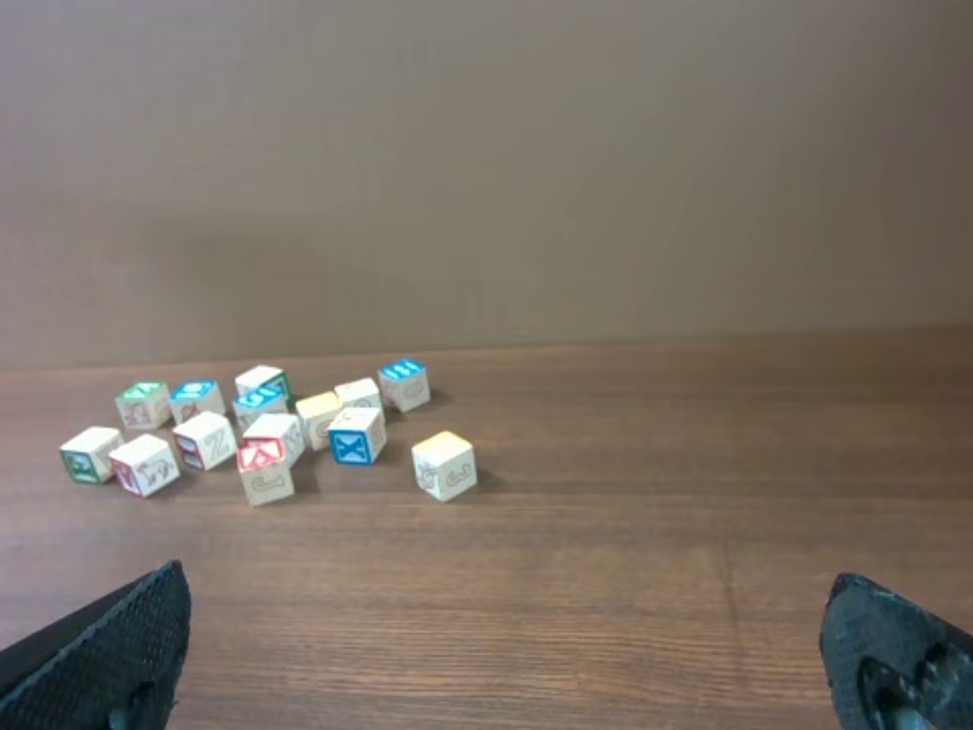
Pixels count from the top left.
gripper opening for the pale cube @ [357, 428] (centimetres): 3.9
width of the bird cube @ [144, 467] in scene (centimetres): 4.0
